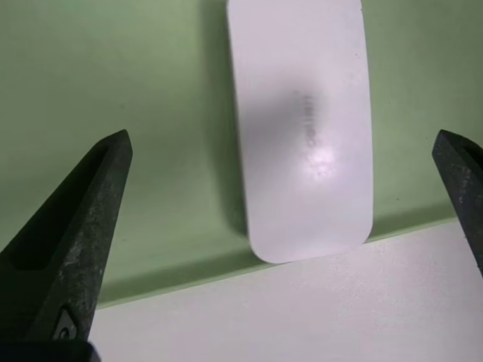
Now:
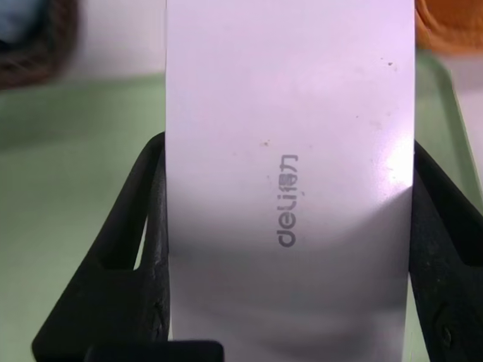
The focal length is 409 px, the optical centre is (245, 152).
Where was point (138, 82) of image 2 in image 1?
out of view
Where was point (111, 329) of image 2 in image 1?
on the gripper
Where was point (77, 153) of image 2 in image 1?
out of view
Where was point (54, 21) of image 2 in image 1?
out of view
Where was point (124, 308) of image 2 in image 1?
on the gripper
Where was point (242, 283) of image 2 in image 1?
out of view
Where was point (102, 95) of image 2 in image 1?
out of view
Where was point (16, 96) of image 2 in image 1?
out of view
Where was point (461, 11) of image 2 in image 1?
out of view
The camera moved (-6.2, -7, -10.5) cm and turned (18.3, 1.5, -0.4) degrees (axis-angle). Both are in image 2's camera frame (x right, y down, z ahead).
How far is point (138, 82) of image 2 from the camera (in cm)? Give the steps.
Match in image 1: out of view, so can't triangulate
Depth by eye ≈ 31.0 cm
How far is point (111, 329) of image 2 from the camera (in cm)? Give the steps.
Match in image 1: it moves with the camera, so can't triangulate
Depth by eye ≈ 6.9 cm
